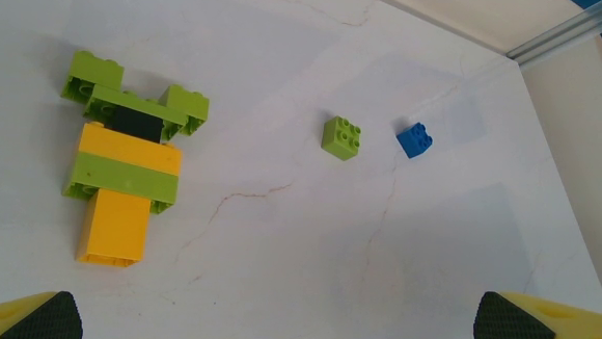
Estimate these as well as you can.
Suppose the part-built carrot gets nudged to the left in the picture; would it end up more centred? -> No
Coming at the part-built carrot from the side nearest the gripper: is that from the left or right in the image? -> Right
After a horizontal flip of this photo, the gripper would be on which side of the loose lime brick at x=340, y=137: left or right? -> Right
